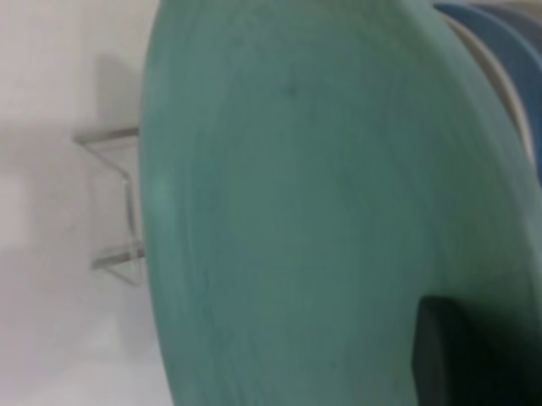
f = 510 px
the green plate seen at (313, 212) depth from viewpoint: 0.200 meters
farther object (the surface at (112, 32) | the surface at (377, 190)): the surface at (112, 32)
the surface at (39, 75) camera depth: 0.332 meters
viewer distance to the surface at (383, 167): 0.158 meters
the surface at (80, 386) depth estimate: 0.368 meters
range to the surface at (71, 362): 0.363 meters
